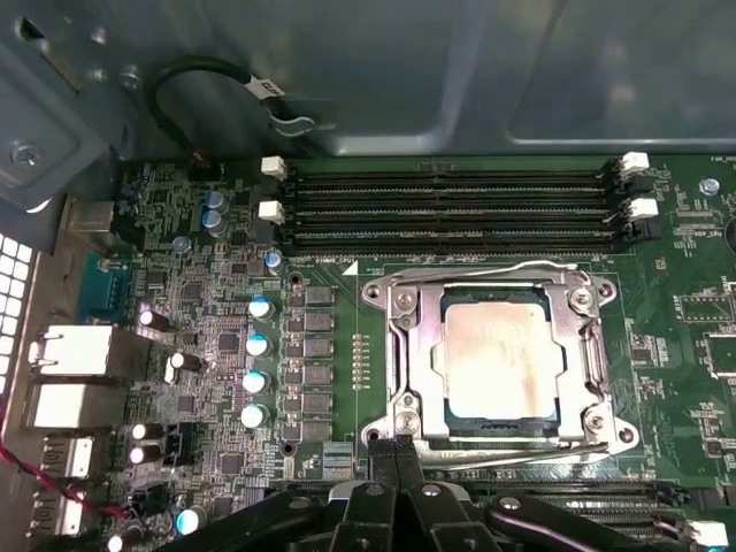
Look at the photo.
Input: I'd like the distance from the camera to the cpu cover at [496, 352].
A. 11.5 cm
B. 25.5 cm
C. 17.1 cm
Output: C
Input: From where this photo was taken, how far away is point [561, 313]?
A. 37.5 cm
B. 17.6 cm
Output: B
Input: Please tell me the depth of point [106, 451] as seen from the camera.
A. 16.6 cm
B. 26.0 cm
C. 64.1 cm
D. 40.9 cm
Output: A
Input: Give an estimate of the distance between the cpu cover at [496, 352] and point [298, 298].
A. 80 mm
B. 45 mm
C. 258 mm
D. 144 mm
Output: A
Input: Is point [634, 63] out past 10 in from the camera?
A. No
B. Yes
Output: A
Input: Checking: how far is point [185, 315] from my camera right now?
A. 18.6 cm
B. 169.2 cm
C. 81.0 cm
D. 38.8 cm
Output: A
